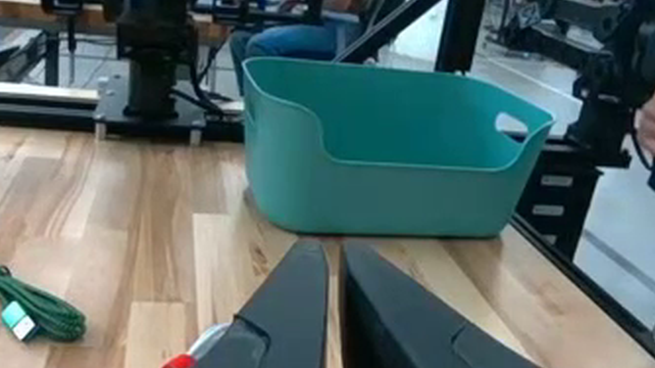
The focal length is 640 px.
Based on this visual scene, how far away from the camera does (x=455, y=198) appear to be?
574mm

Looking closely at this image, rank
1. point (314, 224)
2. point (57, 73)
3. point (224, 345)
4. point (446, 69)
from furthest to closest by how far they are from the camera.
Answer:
point (57, 73), point (446, 69), point (314, 224), point (224, 345)

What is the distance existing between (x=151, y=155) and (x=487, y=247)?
0.360 metres

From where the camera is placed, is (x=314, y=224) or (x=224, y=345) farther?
(x=314, y=224)

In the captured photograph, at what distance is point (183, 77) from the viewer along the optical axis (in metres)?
0.730

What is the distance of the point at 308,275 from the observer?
3.58 inches

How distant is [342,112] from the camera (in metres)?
0.686

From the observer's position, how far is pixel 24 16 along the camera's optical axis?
1571 mm

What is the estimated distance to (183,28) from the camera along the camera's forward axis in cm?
70.0

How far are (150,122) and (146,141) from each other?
2.3cm

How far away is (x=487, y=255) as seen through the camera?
1.895ft

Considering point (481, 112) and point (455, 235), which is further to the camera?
point (481, 112)

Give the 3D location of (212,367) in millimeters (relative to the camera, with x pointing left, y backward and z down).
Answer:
(12, -65, 19)

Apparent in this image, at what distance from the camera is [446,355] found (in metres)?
0.069

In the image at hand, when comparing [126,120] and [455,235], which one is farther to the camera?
[126,120]

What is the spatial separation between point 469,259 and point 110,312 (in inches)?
12.07

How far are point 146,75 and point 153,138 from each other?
0.073 m

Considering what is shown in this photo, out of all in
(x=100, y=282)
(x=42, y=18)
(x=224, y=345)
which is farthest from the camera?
(x=42, y=18)

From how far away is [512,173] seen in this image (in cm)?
57.0

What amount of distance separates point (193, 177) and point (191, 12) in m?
0.168

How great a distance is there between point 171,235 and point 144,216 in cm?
4.0

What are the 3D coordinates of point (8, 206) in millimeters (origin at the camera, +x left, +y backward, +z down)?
(272, -525, 19)

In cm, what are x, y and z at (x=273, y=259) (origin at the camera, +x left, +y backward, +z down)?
(4.4, -51.4, 6.1)
